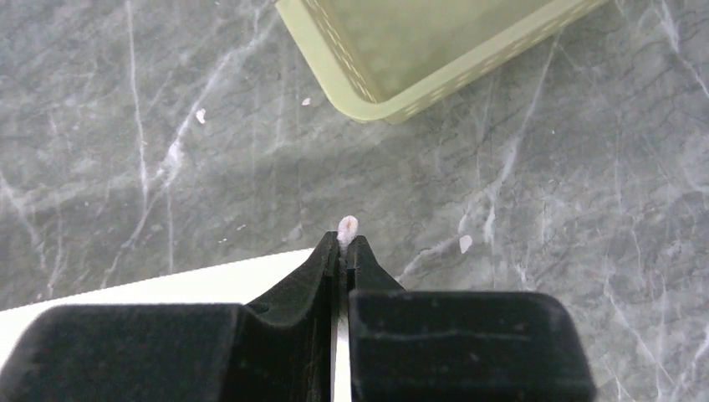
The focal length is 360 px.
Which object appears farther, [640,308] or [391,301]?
[640,308]

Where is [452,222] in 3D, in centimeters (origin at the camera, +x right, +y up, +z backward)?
(5.6, -1.4, -22.0)

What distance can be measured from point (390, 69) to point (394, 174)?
0.211ft

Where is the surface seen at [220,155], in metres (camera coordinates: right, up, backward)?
(-0.097, 0.030, -0.248)

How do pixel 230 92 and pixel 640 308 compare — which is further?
pixel 230 92

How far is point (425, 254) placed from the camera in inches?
8.82

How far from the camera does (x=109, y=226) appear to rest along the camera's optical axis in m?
0.27

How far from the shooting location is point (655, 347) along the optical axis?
0.20 metres

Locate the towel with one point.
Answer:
(184, 285)

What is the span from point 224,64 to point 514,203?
0.21 metres

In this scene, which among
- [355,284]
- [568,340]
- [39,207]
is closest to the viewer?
[568,340]

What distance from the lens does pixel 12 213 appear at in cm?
28.4

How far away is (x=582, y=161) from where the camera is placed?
20.5 cm

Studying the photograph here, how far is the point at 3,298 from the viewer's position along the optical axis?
0.29 m

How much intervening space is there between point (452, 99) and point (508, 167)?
53 millimetres

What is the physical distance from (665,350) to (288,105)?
26.4cm

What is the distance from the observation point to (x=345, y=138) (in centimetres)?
23.1

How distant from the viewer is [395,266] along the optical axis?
0.23m
